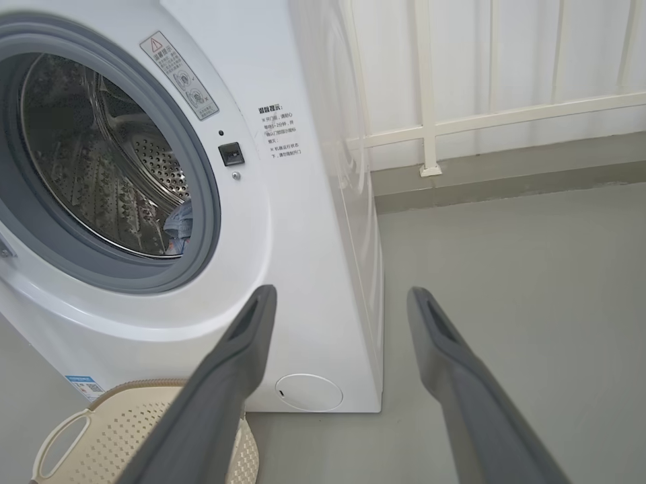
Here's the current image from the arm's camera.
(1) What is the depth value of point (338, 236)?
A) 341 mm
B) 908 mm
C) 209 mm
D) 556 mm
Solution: A) 341 mm
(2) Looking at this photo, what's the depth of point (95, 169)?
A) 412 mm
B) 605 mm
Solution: B) 605 mm
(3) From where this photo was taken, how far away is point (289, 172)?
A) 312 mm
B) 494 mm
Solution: A) 312 mm
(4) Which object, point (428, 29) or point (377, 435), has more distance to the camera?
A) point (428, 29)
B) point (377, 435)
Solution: A) point (428, 29)
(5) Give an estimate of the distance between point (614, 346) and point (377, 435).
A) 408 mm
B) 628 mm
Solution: A) 408 mm
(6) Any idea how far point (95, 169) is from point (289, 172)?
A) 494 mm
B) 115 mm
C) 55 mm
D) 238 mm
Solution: A) 494 mm
